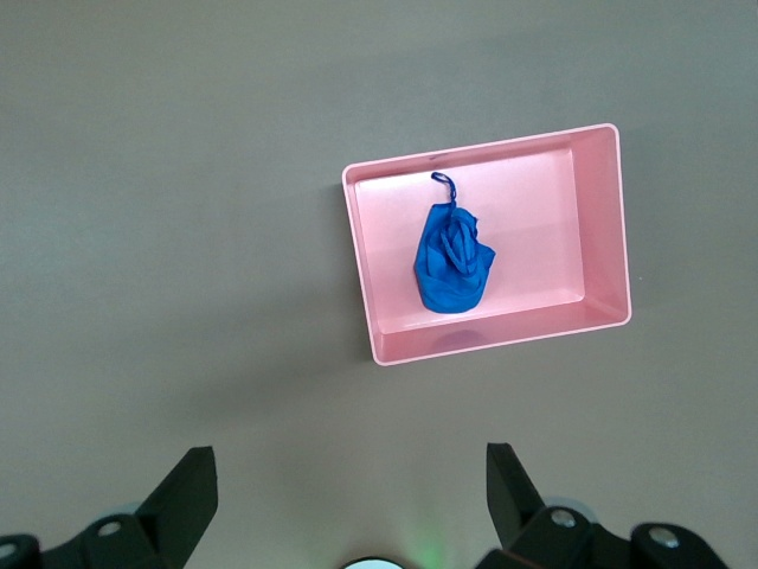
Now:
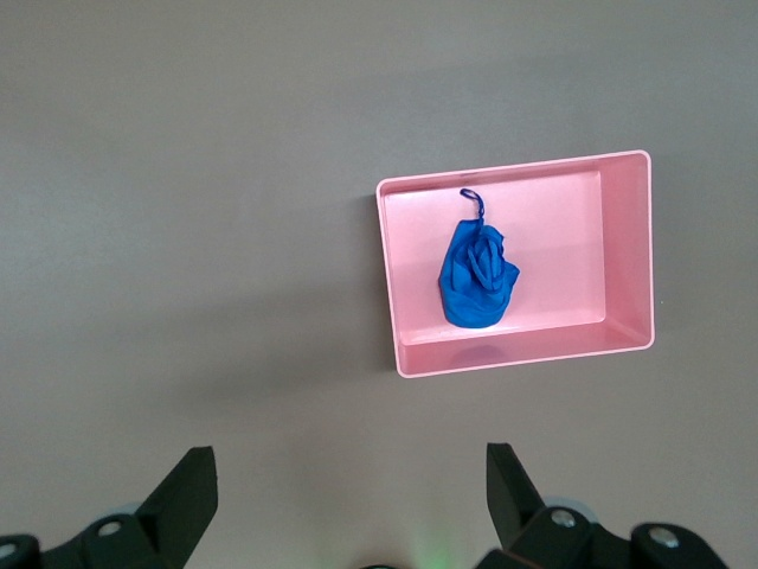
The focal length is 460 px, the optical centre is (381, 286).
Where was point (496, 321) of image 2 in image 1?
[474, 305]
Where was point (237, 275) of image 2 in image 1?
[208, 271]
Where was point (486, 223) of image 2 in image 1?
[458, 206]
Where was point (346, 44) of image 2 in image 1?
[307, 29]
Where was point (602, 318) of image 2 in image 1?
[581, 297]
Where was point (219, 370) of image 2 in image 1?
[196, 369]
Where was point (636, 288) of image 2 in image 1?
[611, 264]
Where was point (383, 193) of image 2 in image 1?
[351, 180]
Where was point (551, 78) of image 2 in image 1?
[517, 56]
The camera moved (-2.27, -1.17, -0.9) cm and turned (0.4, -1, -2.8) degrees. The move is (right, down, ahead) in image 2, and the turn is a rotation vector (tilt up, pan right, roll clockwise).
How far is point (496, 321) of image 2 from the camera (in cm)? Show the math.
Match in image 1: (474, 305)
Lens distortion: small
With the camera's turn undone = (474, 305) rotated by (-0.4, 1, 2.8) degrees = (481, 313)
Disparity in x = 481 - 496 = -15 px
Pixels from centre = 481 - 381 = 100 px
Depth = (focal length × move right - pixels from centre × move ahead) / disparity = (460 × (-2.27) - 100 × (-0.9)) / (-15) = (-1044.2 - (-90)) / (-15) = -954.2 / (-15) = 63.6 cm
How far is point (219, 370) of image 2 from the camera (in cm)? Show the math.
Match in image 1: (196, 369)
Lens distortion: small
With the camera's turn undone = (196, 369) rotated by (-0.4, 1, 2.8) degrees = (201, 363)
Disparity in x = 201 - 219 = -18 px
Pixels from centre = 201 - 381 = -180 px
Depth = (focal length × move right - pixels from centre × move ahead) / disparity = (460 × (-2.27) - (-180) × (-0.9)) / (-18) = (-1044.2 - 162) / (-18) = -1206.2 / (-18) = 67.0 cm
